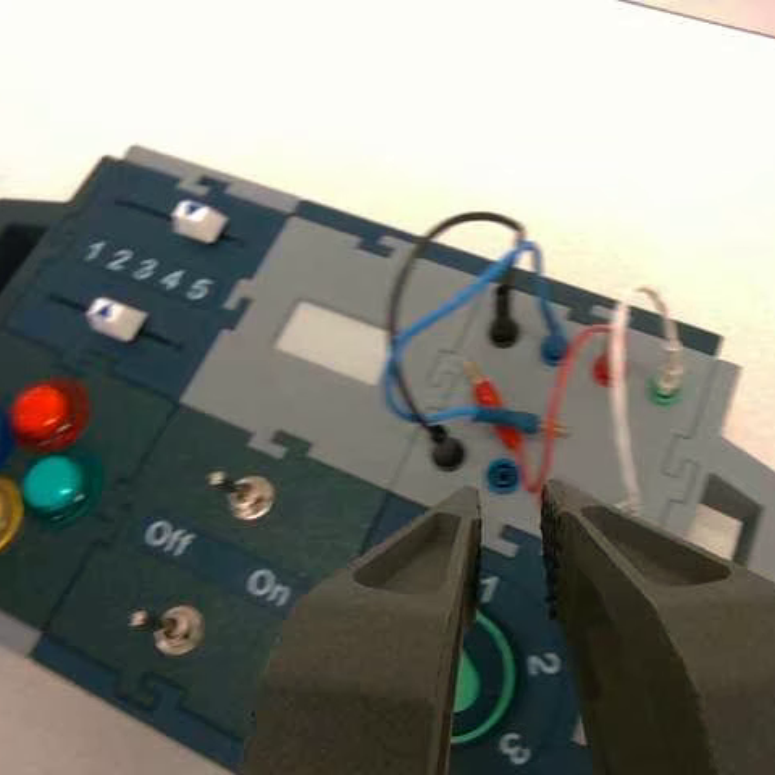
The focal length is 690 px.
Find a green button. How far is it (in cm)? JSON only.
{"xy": [55, 483], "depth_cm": 27.1}
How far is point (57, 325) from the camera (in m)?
0.307
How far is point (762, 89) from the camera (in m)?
0.432
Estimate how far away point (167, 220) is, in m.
0.323
